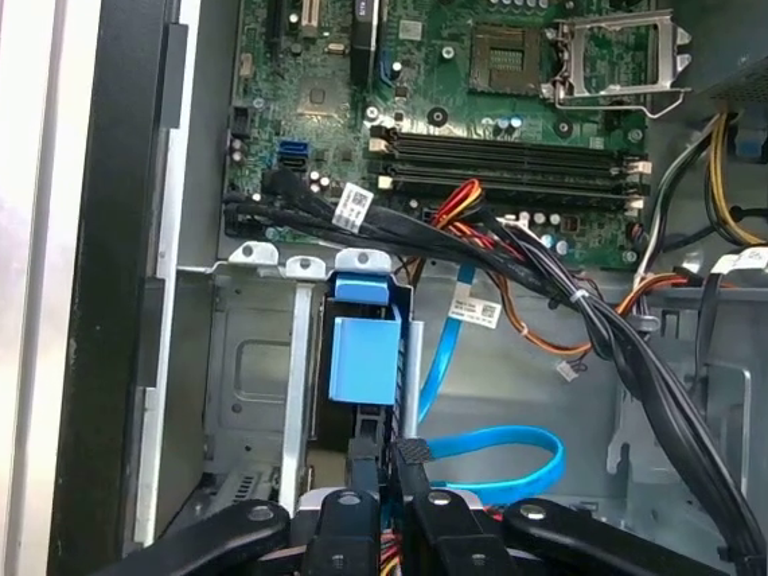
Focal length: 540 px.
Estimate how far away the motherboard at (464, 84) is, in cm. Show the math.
True span ≈ 23.1 cm
Opposite edges: (237, 64), (632, 100)
Apparent span = sqrt((632 - 237)^2 + (100 - 64)^2) = 397 px
Distance = focal length * true span / apparent span = 540 * 23.1 / 397 = 31.4 cm
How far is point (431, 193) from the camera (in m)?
0.306
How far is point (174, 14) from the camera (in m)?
0.160
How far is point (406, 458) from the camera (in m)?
0.147
